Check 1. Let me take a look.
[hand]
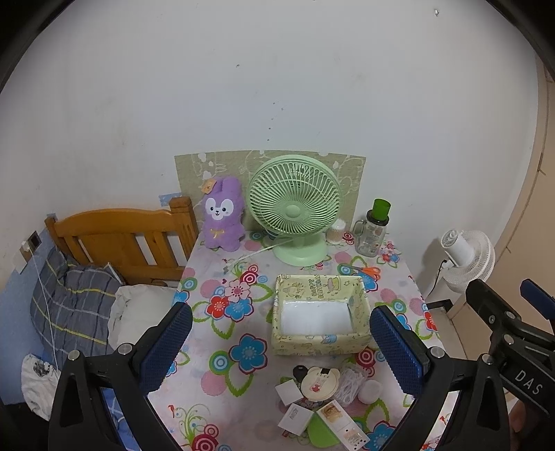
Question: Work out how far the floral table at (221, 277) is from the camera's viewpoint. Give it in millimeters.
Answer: around 585 millimeters

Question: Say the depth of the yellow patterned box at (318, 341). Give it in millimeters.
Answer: around 352 millimeters

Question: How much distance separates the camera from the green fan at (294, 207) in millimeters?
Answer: around 453 millimeters

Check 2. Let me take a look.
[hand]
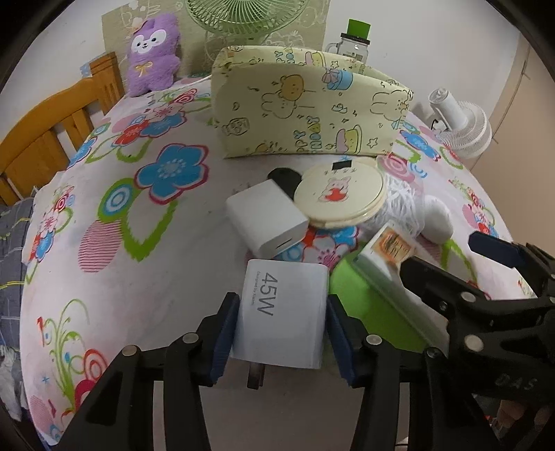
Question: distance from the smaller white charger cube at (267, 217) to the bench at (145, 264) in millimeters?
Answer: around 99 millimeters

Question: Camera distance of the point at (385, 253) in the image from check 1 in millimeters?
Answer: around 677 millimeters

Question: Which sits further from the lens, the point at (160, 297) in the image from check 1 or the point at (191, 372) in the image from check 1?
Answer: the point at (160, 297) in the image from check 1

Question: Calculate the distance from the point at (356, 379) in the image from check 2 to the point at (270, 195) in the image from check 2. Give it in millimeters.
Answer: around 123 millimeters

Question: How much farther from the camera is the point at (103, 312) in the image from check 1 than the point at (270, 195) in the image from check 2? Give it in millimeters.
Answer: 476 millimeters

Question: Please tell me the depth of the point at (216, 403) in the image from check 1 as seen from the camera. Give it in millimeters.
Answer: around 323 millimeters

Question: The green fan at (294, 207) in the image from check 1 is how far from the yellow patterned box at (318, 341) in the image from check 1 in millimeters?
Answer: around 276 millimeters

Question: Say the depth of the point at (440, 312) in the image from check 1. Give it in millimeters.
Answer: around 1240 millimeters

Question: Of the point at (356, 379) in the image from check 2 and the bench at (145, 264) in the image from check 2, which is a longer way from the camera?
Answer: the bench at (145, 264) in the image from check 2

